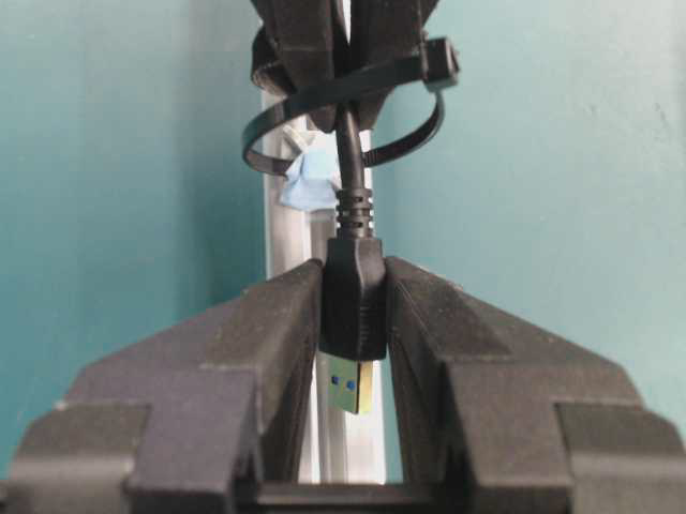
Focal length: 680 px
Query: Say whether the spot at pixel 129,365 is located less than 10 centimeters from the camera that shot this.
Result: Yes
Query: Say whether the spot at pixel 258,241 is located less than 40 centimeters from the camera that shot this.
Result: Yes
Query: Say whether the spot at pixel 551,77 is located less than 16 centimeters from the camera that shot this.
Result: No
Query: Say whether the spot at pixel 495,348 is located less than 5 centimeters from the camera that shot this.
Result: No
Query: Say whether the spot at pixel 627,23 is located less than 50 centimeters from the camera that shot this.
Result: Yes
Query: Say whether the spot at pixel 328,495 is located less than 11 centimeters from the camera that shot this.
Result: Yes
